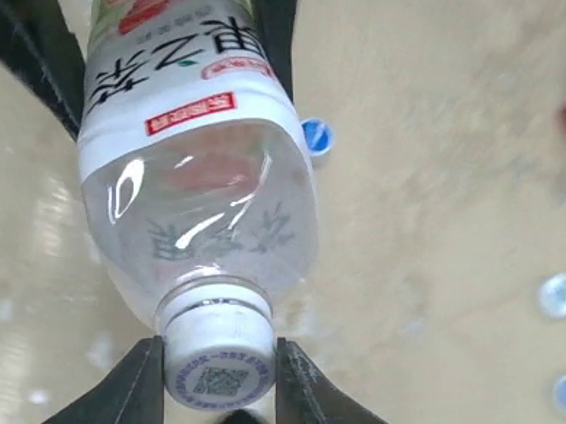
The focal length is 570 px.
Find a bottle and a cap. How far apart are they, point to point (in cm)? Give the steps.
Bottle: at (196, 177), depth ~ 15.9 cm
Cap: at (219, 340), depth ~ 14.0 cm
Offset across the image ~ 4.4 cm
Depth offset = 15.9 - 14.0 = 1.9 cm
Total distance = sqrt(offset across the image**2 + depth offset**2) = sqrt(4.4**2 + 1.9**2) = 4.8 cm
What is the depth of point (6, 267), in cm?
37.1
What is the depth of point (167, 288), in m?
0.159
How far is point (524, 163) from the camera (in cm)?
44.0
